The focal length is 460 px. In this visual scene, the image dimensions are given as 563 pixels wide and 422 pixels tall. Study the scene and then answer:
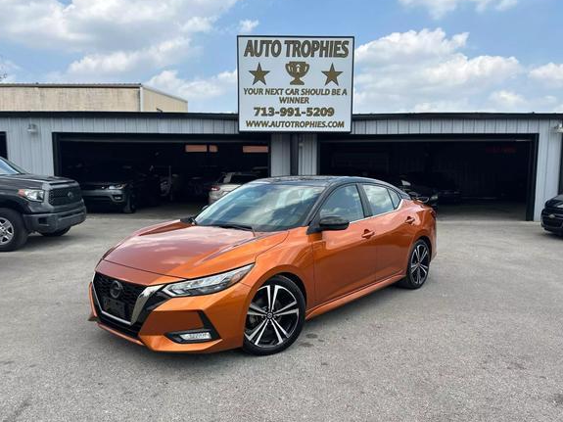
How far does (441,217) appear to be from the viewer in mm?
14634

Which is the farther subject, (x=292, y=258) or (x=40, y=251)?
(x=40, y=251)

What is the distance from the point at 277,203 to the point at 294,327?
52.0 inches

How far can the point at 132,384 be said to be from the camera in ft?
10.6

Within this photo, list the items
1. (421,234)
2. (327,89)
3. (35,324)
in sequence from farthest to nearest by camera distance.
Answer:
(327,89), (421,234), (35,324)

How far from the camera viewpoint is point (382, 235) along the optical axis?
5.07m

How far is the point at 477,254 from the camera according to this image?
8.48 meters

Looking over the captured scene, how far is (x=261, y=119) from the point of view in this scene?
13565 millimetres

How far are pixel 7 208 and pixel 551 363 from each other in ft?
27.9

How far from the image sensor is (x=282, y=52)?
13.4 metres

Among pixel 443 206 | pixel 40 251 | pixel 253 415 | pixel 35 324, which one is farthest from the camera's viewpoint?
pixel 443 206

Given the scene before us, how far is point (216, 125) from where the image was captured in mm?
14261

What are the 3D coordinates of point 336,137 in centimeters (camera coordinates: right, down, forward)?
(177, -237, 1495)

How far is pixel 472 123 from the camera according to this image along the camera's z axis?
13603mm

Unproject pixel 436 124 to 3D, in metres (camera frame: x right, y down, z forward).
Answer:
(4.58, -2.55, 13.69)

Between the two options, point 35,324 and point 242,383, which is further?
point 35,324

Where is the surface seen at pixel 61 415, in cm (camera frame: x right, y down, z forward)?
(-137, 127, 284)

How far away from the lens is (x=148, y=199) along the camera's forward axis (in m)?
18.1

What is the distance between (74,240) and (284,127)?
21.9 feet

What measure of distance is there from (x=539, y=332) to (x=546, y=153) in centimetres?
1109

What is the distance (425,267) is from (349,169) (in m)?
10.8

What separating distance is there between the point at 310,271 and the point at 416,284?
239cm
